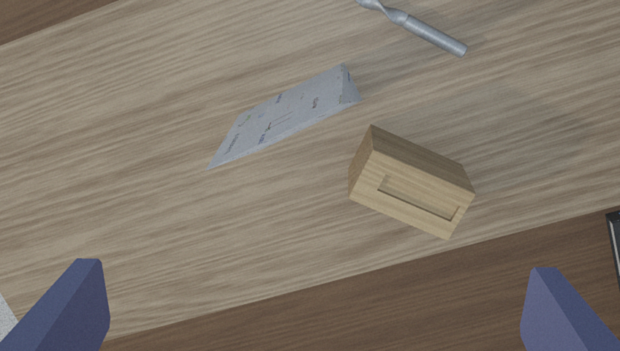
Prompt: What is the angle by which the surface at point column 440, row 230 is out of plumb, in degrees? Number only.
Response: 90

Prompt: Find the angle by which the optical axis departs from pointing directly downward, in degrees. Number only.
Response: 23

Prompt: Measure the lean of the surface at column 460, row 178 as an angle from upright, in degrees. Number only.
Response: 0

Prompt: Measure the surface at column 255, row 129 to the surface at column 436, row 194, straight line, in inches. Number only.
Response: 5.0

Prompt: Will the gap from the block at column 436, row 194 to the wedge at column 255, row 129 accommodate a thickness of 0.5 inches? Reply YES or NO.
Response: YES

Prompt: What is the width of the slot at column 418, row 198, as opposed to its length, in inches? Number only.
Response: 0.5

